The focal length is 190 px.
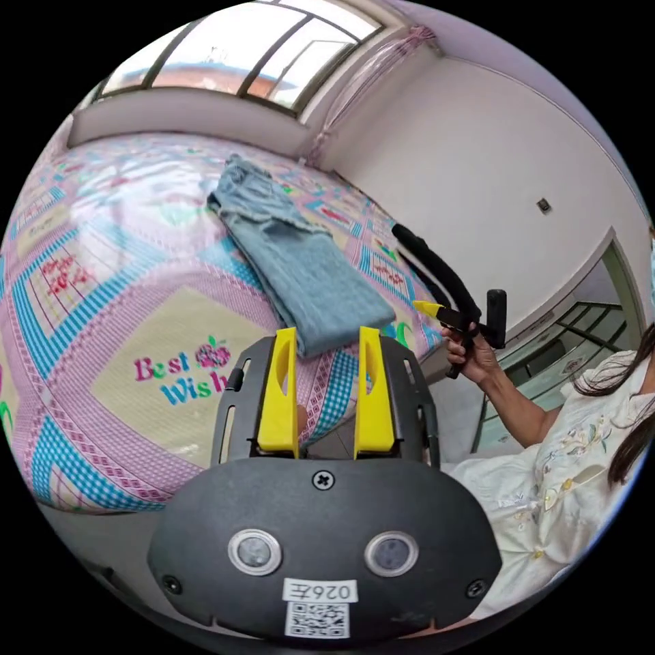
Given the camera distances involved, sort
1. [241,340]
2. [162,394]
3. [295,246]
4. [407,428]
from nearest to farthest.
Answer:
[407,428] < [162,394] < [241,340] < [295,246]

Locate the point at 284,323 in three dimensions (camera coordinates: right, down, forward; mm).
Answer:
(-64, -14, 260)

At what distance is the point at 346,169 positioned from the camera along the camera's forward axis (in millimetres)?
1541

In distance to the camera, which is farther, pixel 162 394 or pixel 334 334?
pixel 334 334

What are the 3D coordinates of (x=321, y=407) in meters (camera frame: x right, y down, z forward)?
(-0.011, 0.092, 0.230)

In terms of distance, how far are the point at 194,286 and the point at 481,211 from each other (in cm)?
162.1

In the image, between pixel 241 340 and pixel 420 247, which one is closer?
pixel 241 340

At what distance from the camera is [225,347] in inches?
7.93

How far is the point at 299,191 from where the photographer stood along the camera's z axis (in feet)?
2.373

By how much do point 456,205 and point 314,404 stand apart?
62.97 inches

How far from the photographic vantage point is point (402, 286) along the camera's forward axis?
2.144 ft

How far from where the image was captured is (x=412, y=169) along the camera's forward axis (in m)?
1.147

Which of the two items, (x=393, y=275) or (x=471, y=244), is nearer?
(x=393, y=275)

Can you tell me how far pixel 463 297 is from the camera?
2.435 ft

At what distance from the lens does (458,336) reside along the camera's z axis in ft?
1.067

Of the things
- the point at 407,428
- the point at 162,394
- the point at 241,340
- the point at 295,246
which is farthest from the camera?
the point at 295,246

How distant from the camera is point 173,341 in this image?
16.9 cm

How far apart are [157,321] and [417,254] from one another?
0.980 meters

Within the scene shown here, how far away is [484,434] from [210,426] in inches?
106.04

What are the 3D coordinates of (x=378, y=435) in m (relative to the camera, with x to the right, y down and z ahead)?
(0.018, 0.039, 0.066)

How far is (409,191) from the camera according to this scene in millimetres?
1240

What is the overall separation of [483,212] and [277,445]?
1.632 meters

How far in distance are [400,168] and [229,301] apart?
6.003 feet
